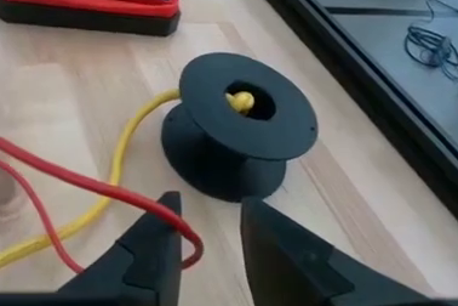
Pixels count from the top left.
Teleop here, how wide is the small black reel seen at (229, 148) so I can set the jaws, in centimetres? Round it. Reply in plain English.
The width across the small black reel seen at (229, 148) works out to 5 centimetres.
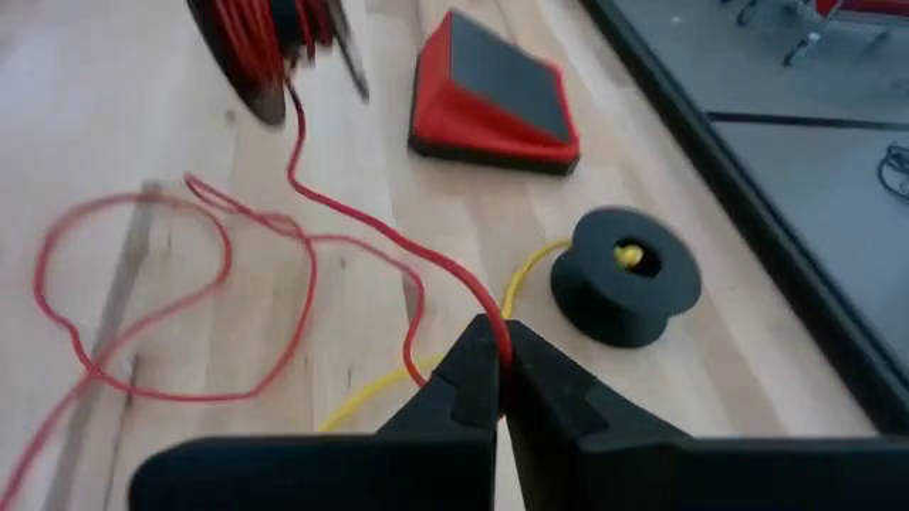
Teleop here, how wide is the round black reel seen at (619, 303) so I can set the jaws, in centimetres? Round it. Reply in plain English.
The width across the round black reel seen at (619, 303) works out to 6 centimetres.
